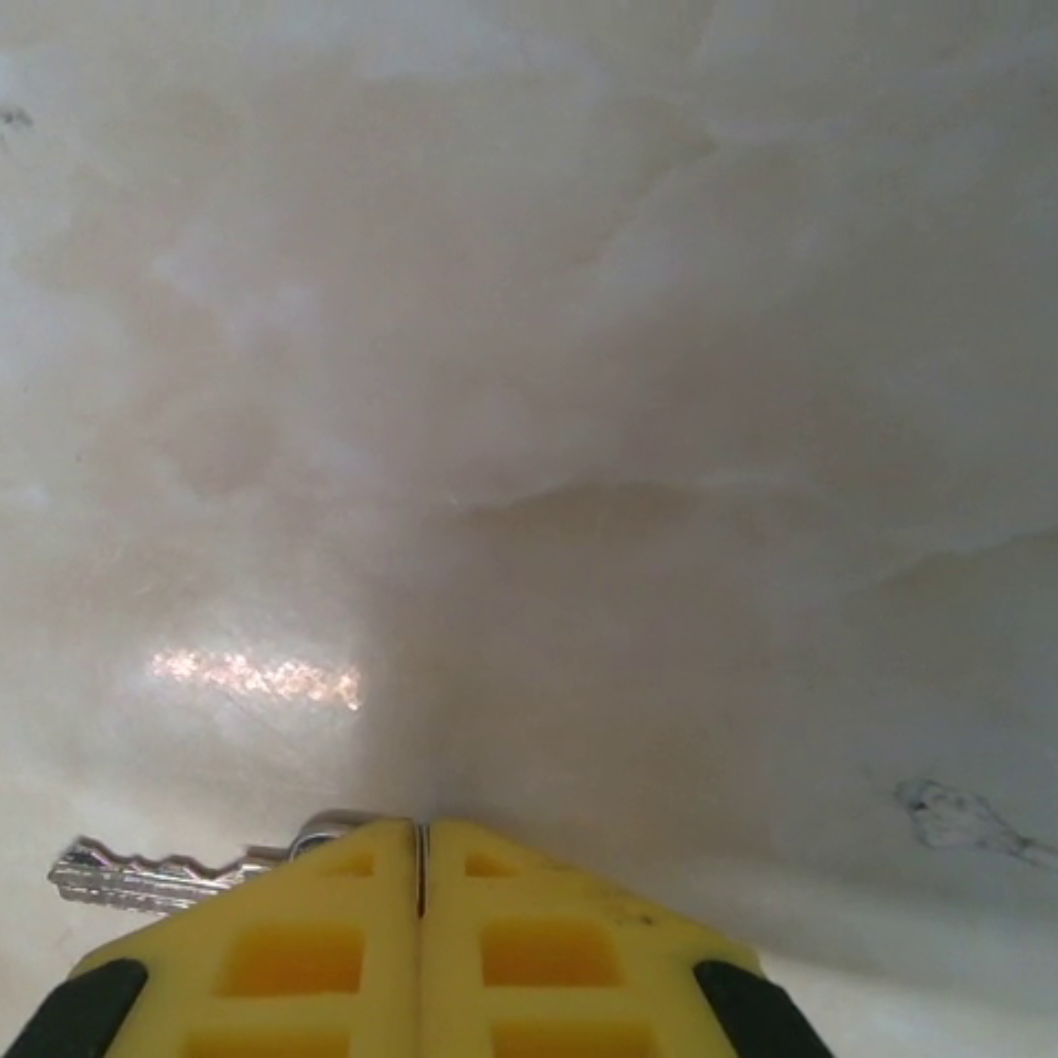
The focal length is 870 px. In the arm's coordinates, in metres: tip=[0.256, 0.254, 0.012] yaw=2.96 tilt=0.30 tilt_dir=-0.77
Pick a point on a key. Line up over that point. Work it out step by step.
Key: at (157, 876)
Where the gripper would land: (434, 841)
Gap right in the image ≈ -0.036 m
Gap up in the image ≈ -0.011 m
Image right, in the arm's axes = (cos(yaw), sin(yaw)) = (cos(2.96), sin(2.96)) = (-0.984, 0.181)
Image up, in the arm's axes = (-sin(yaw), cos(yaw)) = (-0.181, -0.984)
Move = gap right * image right + gap up * image up = -0.036 * (-0.984, 0.181) + (-0.011) * (-0.181, -0.984) = (0.037, 0.004) m
Target = tip + move = (0.256, 0.254) + (0.037, 0.004) = (0.293, 0.258) m
Length of the move = sqrt(0.037^2 + 0.004^2) = 0.037 m
Lined up before moving (within 0.02 m)? 0.037 >= 0.02, so no
